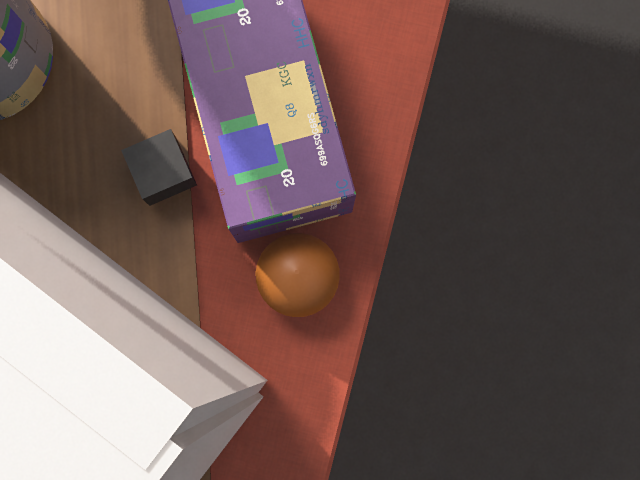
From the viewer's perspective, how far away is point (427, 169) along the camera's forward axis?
60.14 inches

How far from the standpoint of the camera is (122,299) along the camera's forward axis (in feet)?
1.326

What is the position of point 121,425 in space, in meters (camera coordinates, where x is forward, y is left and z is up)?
(0.249, 0.041, -0.038)

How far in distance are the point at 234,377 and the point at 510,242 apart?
110.7 cm

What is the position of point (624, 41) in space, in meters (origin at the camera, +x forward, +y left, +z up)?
(1.545, -0.391, 0.255)

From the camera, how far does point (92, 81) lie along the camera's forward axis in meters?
0.641

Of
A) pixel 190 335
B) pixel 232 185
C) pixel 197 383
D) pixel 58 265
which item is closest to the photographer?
pixel 197 383

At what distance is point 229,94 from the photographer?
57.2cm

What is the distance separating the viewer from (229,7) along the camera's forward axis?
0.577 m

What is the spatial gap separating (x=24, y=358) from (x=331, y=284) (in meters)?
0.355

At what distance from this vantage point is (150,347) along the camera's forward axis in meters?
0.311

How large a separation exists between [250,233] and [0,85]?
0.464 feet

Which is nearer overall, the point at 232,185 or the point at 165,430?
the point at 165,430

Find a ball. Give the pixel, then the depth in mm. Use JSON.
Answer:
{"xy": [297, 275], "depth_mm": 590}

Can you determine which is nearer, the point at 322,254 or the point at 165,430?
the point at 165,430

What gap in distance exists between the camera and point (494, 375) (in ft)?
4.927

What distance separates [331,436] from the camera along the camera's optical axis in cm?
62.5

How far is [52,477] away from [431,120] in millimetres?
1316
